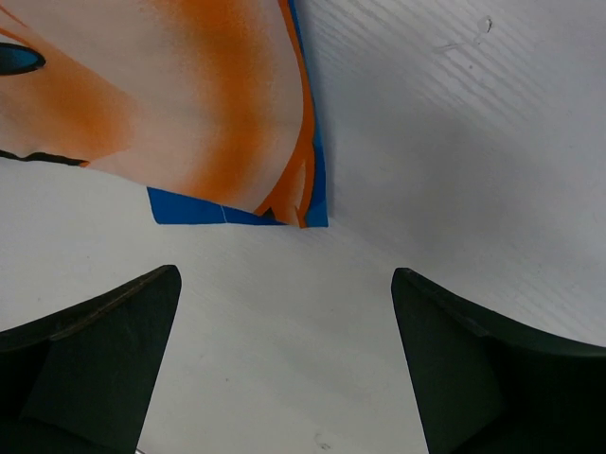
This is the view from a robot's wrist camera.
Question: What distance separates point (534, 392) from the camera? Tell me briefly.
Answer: Approximately 6.0cm.

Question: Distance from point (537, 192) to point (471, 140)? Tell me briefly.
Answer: About 3.8cm apart.

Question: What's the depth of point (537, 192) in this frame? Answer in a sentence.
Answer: The camera is 16.1cm from point (537, 192).

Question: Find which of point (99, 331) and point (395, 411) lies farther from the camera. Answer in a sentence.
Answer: I'd go with point (395, 411).

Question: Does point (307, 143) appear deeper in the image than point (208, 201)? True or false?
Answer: false

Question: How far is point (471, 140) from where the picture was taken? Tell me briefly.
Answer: 15.9cm or so.

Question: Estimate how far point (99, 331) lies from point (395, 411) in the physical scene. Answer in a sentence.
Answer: I'd say 20.1cm.

